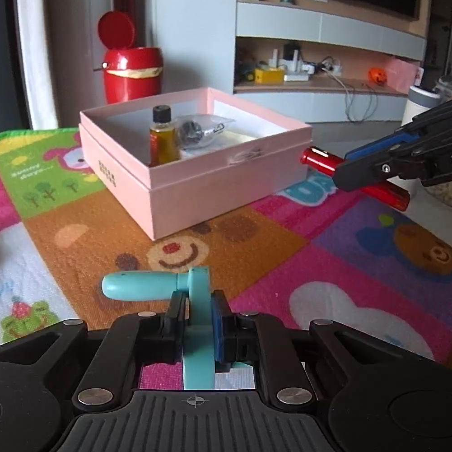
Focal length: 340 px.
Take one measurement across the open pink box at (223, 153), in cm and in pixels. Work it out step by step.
Physical size ~ 23.4 cm
Edges: (99, 178), (311, 137)
Size in pixels = sqrt((311 - 99)**2 + (178 - 137)**2) = 216 px
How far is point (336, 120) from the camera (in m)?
2.147
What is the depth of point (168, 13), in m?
1.483
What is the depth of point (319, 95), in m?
2.008
